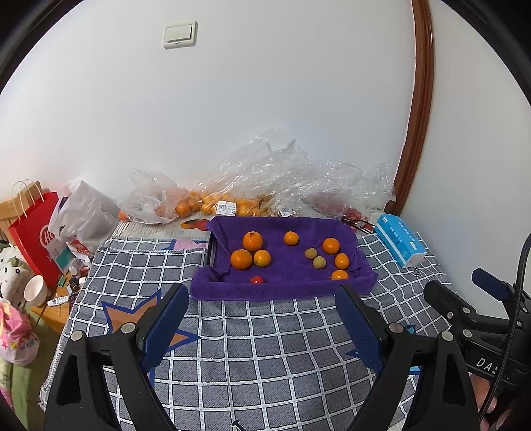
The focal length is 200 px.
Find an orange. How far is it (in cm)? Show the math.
Position in the image: (240, 258)
Endpoints: (230, 259), (252, 259)
Span in pixels = 252 - 230 = 22 px
Actual span ~ 4.2 cm
Distance = focal length * actual span / span in pixels = 200 * 4.2 / 22 = 38.2 cm
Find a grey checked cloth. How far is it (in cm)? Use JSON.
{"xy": [271, 364], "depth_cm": 24.8}
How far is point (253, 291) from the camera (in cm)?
33.4
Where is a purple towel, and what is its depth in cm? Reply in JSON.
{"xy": [290, 276], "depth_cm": 39.4}
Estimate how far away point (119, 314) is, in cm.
27.1
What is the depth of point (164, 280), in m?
0.35
